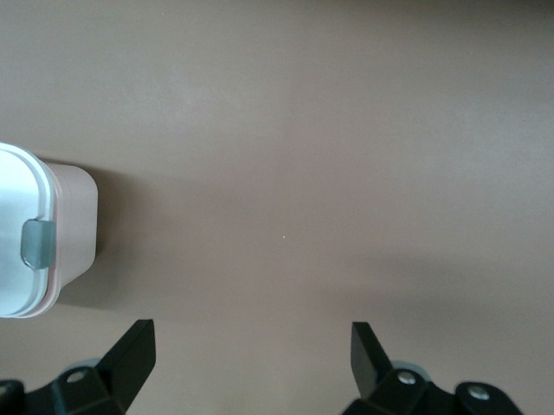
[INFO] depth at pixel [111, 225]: 0.596 meters
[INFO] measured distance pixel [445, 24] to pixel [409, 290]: 0.438 meters
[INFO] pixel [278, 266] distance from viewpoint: 0.589 meters
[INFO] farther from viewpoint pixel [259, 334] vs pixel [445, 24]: pixel [259, 334]
